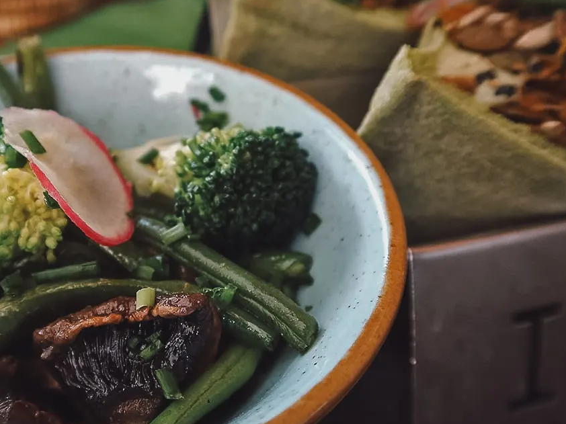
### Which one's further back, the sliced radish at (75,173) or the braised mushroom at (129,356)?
sliced radish

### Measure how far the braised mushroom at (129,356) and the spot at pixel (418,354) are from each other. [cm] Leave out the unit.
8

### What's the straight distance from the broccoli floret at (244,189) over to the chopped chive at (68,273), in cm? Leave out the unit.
5

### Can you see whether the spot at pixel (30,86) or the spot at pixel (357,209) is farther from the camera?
spot at pixel (30,86)

